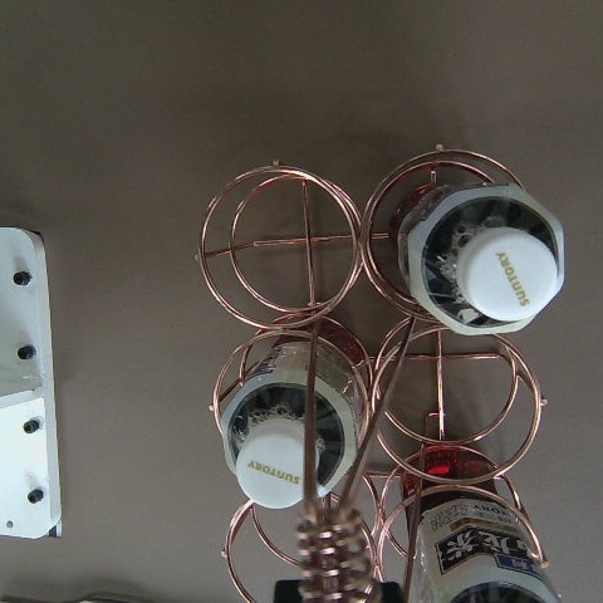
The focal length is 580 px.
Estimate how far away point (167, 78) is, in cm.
43.3
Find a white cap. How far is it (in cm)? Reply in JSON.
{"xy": [506, 273], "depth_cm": 21.3}
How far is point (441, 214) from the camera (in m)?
0.249
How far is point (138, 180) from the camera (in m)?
0.448
